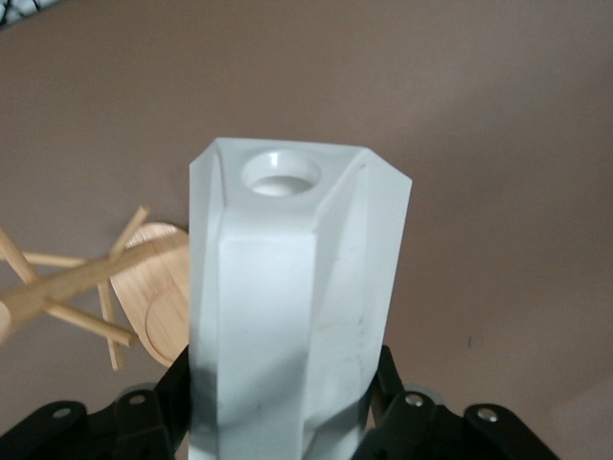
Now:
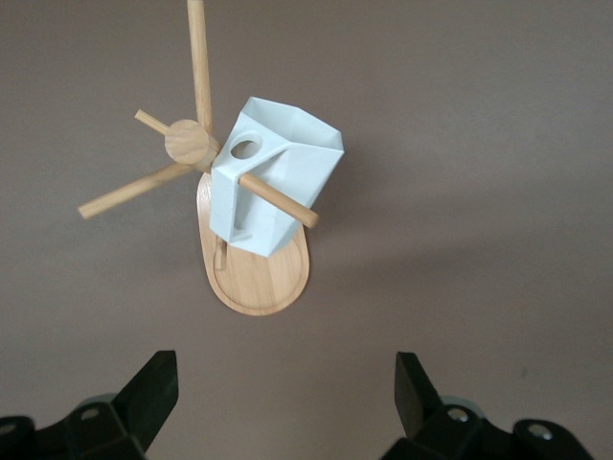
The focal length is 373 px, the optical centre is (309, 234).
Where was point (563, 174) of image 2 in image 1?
[449, 151]
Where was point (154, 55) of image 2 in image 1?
[26, 164]
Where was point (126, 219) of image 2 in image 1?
[55, 321]
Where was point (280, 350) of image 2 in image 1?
hidden
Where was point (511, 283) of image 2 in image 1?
[432, 266]
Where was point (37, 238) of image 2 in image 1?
out of view
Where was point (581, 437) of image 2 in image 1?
[538, 382]
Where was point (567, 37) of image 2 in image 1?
[412, 22]
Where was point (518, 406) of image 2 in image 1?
[473, 374]
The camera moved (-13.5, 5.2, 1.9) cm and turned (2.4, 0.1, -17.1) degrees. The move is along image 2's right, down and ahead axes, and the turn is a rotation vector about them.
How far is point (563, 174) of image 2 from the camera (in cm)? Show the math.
Same point in image 1: (449, 151)
Lens distortion: small
Without the rotation = (449, 151) rotated by (-2.4, -0.1, 17.1) degrees = (463, 211)
Disparity in x = 463 - 563 = -100 px
Pixels from centre = 463 - 309 = 154 px
Depth = (focal length * move right - pixels from centre * move ahead) / disparity = (373 * (-13.5) - 154 * 1.9) / (-100) = (-5035.5 - 292.6) / (-100) = -5328.1 / (-100) = 53.3 cm
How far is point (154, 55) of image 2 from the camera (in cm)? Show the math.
Same point in image 1: (26, 164)
Lens distortion: small
Without the rotation = (26, 164) rotated by (-2.4, -0.1, 17.1) degrees = (59, 101)
Disparity in x = 59 - 154 = -95 px
Pixels from centre = 59 - 309 = -250 px
Depth = (focal length * move right - pixels from centre * move ahead) / disparity = (373 * (-13.5) - (-250) * 1.9) / (-95) = (-5035.5 - (-475)) / (-95) = -4560.5 / (-95) = 48.0 cm
